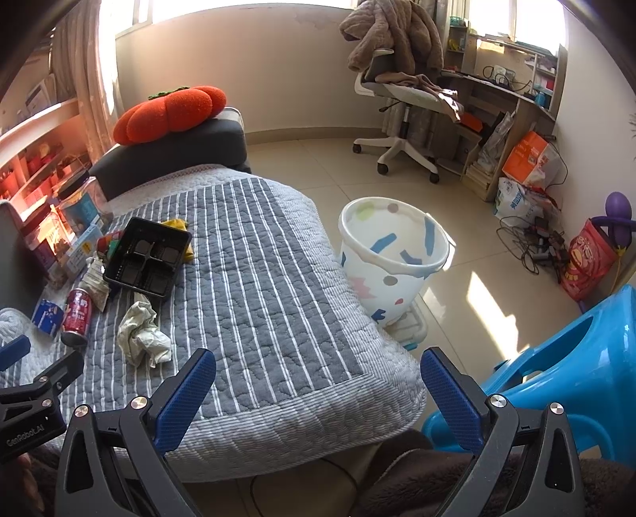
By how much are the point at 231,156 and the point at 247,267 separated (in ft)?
1.497

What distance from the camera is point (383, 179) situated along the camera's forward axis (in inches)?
46.32

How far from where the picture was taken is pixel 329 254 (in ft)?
1.264

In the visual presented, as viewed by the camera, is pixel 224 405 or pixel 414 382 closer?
pixel 224 405

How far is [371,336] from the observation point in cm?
29.6

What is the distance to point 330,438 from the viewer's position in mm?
245

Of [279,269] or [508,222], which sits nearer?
[279,269]

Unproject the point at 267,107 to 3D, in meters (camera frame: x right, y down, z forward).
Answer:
(-0.351, -1.150, 1.335)

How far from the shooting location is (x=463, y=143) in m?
1.431

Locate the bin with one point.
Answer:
(392, 259)

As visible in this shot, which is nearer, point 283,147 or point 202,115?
point 202,115

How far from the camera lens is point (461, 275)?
2.485ft

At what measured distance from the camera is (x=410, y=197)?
42.67 inches

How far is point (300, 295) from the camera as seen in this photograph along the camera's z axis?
0.328 metres

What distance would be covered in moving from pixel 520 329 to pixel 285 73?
6.068 feet

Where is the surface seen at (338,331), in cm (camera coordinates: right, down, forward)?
(2.2, 6.5, 29.2)

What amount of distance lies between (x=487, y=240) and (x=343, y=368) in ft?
3.342

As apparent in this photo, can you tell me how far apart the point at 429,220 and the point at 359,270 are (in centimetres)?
18.0
